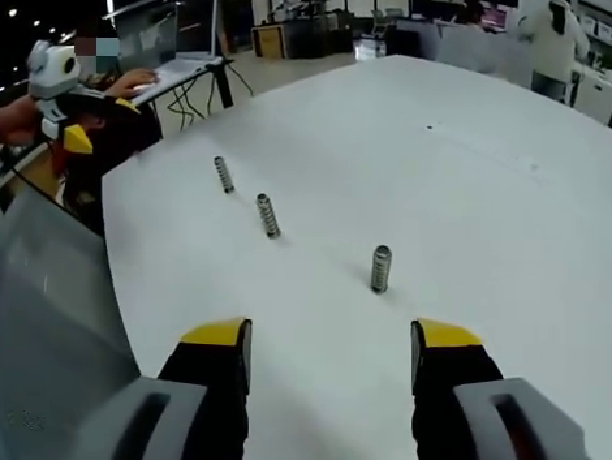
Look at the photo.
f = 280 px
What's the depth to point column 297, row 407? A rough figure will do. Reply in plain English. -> The picture puts point column 297, row 407 at a depth of 190 mm.
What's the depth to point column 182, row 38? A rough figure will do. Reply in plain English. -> The picture puts point column 182, row 38 at a depth of 612 mm.
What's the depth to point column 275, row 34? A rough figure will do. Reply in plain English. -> The picture puts point column 275, row 34 at a depth of 4153 mm.
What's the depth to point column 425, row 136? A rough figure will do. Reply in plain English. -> The picture puts point column 425, row 136 at a depth of 445 mm.
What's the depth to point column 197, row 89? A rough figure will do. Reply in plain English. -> The picture puts point column 197, row 89 at a depth of 3691 mm.
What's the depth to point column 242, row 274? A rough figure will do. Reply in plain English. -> The picture puts point column 242, row 274 at a depth of 292 mm.
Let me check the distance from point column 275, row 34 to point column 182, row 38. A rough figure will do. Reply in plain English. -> The estimated distance from point column 182, row 38 to point column 275, row 34 is 4664 mm.
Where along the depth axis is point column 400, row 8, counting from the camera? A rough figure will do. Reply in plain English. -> As far as I can tell, point column 400, row 8 is 4079 mm from the camera.
